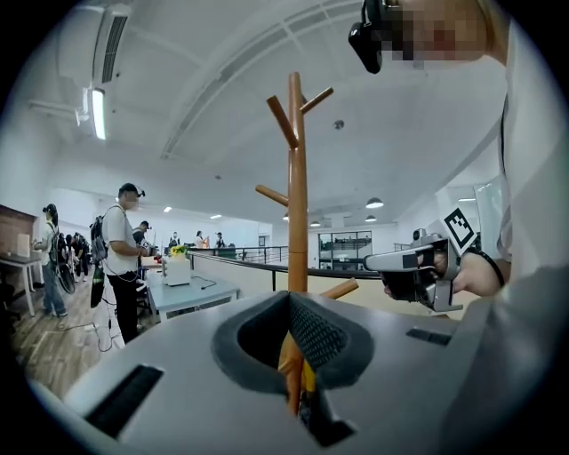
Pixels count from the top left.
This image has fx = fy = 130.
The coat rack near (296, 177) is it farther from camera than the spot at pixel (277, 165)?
Nope
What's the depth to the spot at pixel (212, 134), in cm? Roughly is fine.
243 cm
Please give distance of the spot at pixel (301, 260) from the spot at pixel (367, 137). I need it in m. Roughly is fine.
3.56 m
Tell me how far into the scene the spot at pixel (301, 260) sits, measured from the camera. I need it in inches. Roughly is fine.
8 in
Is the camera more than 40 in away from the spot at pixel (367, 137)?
Yep
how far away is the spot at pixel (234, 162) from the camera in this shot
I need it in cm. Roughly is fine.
353 cm
